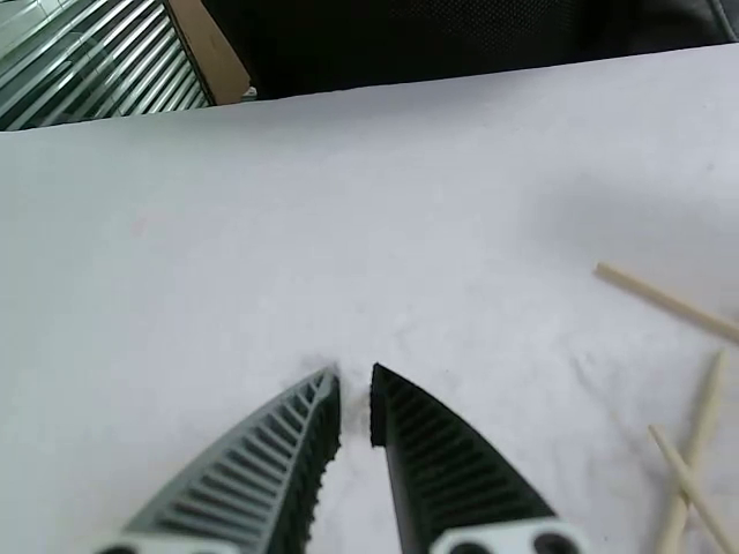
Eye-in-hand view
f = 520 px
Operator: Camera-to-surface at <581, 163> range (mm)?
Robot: 318
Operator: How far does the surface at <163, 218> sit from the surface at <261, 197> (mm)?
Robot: 68
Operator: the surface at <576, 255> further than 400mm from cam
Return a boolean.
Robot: false
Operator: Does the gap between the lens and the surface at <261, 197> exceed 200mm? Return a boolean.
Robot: true
